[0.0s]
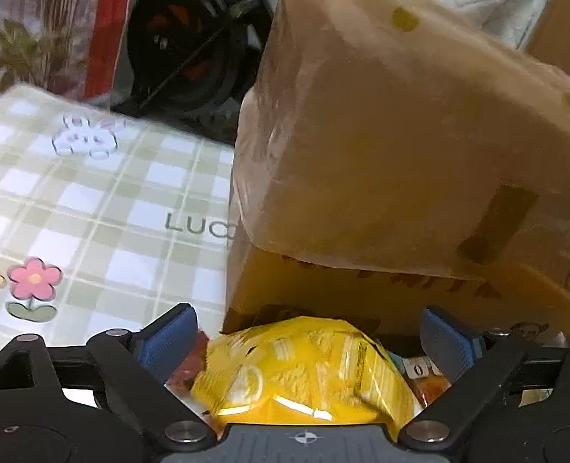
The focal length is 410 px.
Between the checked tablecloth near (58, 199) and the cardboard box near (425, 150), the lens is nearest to the cardboard box.
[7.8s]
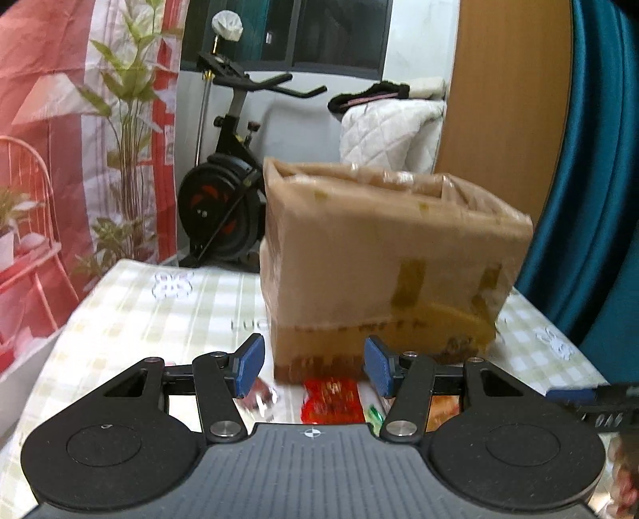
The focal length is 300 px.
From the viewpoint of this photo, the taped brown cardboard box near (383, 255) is 24.1 cm away.
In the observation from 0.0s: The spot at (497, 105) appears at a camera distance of 14.5 cm.
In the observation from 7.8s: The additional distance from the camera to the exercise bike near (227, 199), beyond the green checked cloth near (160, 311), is 75.7 cm.
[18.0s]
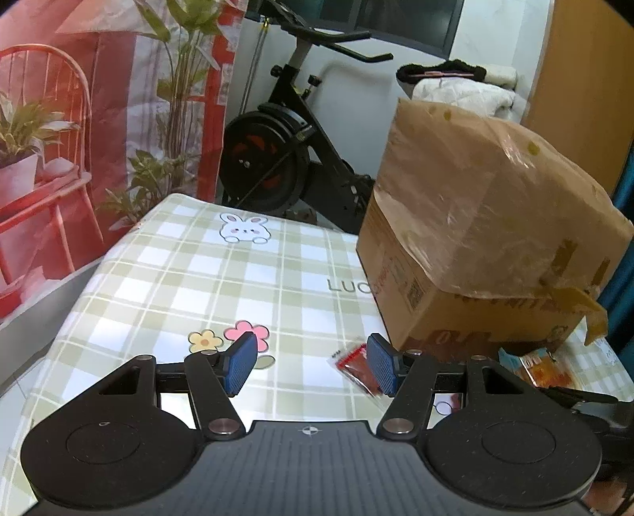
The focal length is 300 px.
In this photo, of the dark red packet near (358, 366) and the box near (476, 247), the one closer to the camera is the box.
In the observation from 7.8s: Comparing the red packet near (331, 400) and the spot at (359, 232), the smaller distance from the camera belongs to the spot at (359, 232).
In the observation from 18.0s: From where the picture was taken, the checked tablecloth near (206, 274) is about 29.5 cm away.
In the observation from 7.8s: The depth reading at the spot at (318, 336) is 28.2 cm.
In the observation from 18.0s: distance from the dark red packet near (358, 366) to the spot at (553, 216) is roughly 21.0 cm
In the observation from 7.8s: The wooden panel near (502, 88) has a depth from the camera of 52.4 cm.
